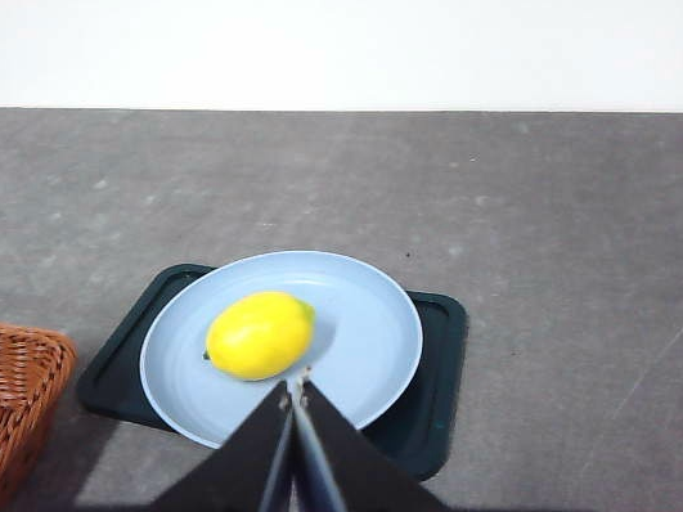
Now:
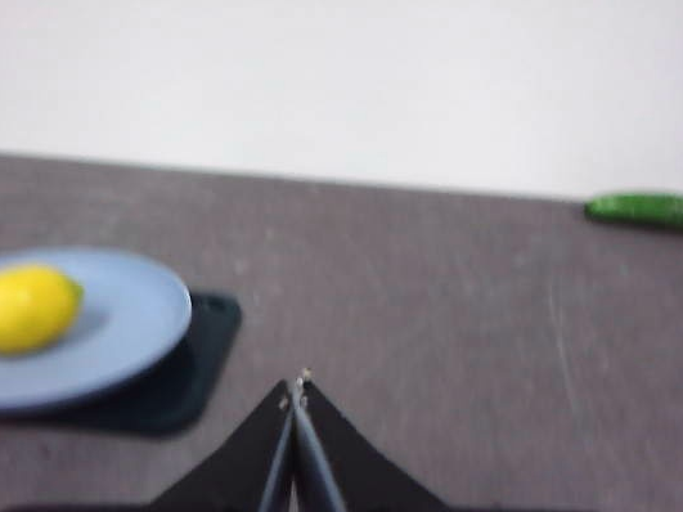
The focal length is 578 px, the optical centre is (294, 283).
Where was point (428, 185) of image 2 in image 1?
[668, 111]
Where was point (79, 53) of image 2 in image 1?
[260, 0]
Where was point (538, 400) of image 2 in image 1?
out of view
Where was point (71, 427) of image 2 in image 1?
hidden
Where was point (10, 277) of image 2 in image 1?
[251, 309]
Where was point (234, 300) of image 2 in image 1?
[457, 302]
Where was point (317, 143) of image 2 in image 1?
[526, 71]
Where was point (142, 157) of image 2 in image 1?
[327, 104]
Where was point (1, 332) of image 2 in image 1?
[249, 365]
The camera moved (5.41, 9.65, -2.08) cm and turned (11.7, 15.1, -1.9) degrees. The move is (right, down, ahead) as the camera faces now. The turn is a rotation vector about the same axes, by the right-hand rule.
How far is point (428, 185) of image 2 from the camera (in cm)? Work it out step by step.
Same point in image 1: (668, 111)
Lens distortion: small
With the camera's turn undone = (668, 111) rotated by (-11.7, -15.1, 1.9) degrees = (474, 255)
Disparity in y = 255 - 185 = 70 px
Pixels from centre = 255 - 283 = -28 px
Depth = (focal length · move down - pixels from centre · move ahead) / disparity = (578 · 9.65 - (-28) · (-2.08)) / 70 = (5577.7 - 58.24) / 70 = 5519.46 / 70 = 78.8 cm
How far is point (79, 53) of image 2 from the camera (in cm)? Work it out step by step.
Same point in image 1: (260, 0)
Lens distortion: small
With the camera's turn undone = (260, 0) rotated by (-11.7, -15.1, 1.9) degrees = (117, 122)
Disparity in y = 122 - 53 = 69 px
Pixels from centre = 122 - 283 = -161 px
Depth = (focal length · move down - pixels from centre · move ahead) / disparity = (578 · 9.65 - (-161) · (-2.08)) / 69 = (5577.7 - 334.88) / 69 = 5242.82 / 69 = 76.0 cm
